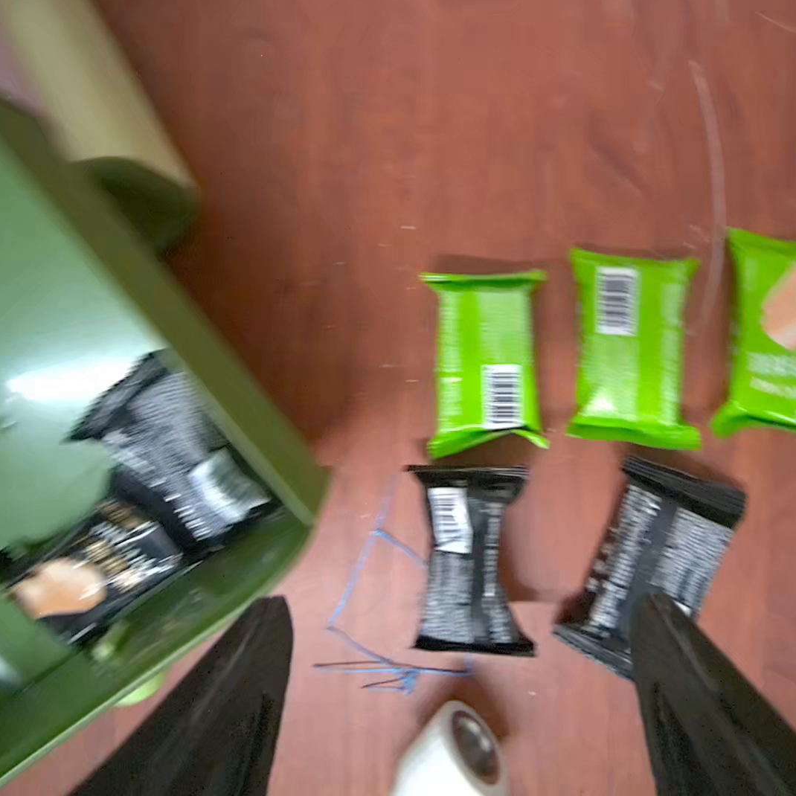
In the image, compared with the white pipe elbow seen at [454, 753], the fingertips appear higher.
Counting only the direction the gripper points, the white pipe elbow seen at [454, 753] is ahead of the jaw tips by 5 cm.
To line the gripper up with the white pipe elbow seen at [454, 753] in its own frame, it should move 1 cm left and 14 cm down.
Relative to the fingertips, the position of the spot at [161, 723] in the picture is lower.
